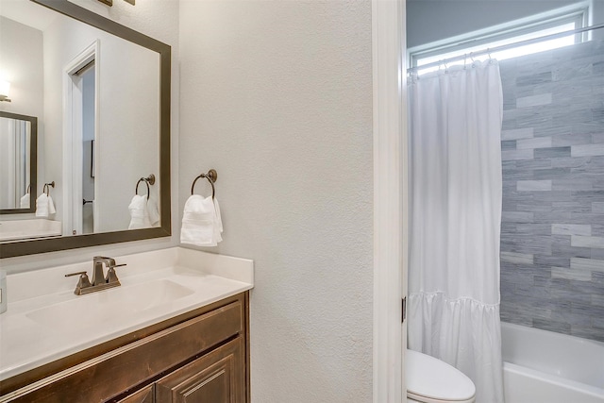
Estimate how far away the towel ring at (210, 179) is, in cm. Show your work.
Opposite edges: (213, 169), (213, 198)
Actual size ≈ 13.5 cm
Apparent size = 198 - 169 = 29 px
Focal length ≈ 280 px
Depth = focal length * actual size / apparent size = 280 * 13.5 / 29 = 130.3 cm
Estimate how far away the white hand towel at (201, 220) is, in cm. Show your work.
Opposite edges: (198, 194), (198, 246)
Actual size ≈ 21.8 cm
Apparent size = 246 - 194 = 52 px
Depth = focal length * actual size / apparent size = 280 * 21.8 / 52 = 117.4 cm
